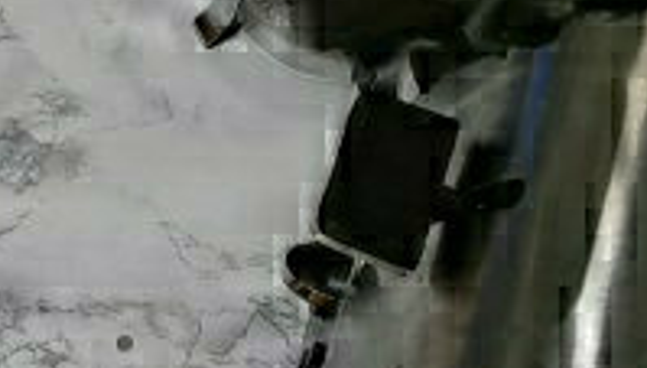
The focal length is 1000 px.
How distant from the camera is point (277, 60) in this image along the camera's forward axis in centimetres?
40.8

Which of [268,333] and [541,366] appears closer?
[541,366]

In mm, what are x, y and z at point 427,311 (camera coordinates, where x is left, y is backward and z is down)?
(-24, -234, 29)

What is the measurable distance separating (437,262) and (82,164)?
0.18 meters

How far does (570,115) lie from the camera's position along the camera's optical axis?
226 mm

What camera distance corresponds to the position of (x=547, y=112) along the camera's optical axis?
0.23 metres

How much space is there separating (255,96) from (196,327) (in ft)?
0.31

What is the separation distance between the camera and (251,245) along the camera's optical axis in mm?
384

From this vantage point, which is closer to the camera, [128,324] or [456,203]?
[456,203]

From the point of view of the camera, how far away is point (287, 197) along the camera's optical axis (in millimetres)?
393

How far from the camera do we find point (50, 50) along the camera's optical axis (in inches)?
15.21

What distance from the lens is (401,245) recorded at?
9.04 inches

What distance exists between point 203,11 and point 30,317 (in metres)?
0.14

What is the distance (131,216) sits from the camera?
37.6cm

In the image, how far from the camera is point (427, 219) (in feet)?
0.77

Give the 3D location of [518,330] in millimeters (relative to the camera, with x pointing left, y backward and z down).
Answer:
(-40, -213, 31)

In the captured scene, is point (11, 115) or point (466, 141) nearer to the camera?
point (466, 141)

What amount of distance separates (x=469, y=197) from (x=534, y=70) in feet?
0.11

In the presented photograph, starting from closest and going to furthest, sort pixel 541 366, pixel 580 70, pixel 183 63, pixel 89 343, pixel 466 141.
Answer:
pixel 541 366 → pixel 580 70 → pixel 466 141 → pixel 89 343 → pixel 183 63

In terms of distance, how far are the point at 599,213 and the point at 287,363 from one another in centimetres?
18.5

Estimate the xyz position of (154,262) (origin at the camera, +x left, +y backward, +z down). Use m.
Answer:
(0.064, -0.373, 0.029)

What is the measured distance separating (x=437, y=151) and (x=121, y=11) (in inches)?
7.96

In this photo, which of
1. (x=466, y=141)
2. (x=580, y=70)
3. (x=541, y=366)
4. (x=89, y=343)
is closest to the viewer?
(x=541, y=366)
